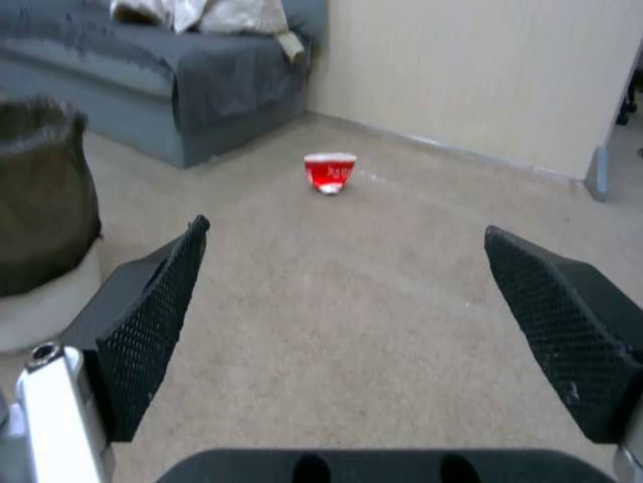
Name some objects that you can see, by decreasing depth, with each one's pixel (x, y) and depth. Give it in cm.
red paper cup: [328, 173]; 98.4 cm
gray sofa: [186, 100]; 93.8 cm
trash can: [50, 223]; 49.0 cm

